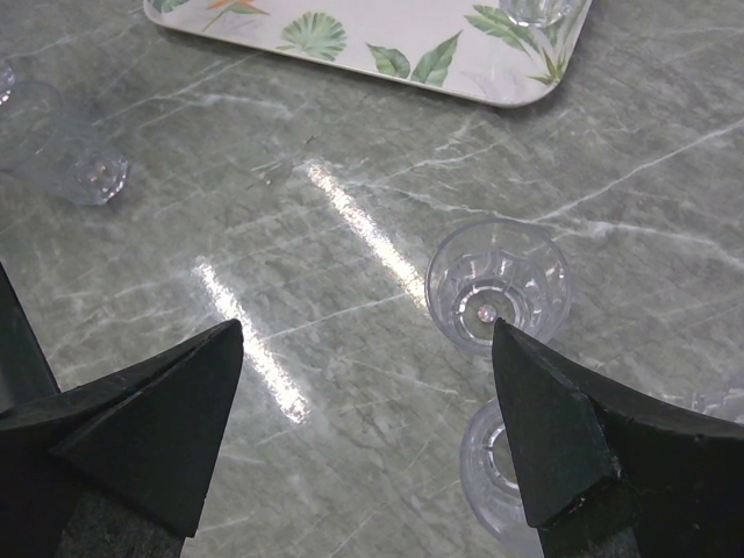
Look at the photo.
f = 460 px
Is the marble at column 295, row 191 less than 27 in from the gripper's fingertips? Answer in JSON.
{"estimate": true}

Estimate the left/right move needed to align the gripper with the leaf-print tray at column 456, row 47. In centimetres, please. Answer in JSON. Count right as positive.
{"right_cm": 7.2}

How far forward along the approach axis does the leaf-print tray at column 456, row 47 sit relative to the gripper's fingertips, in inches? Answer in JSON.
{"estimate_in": 13.6}

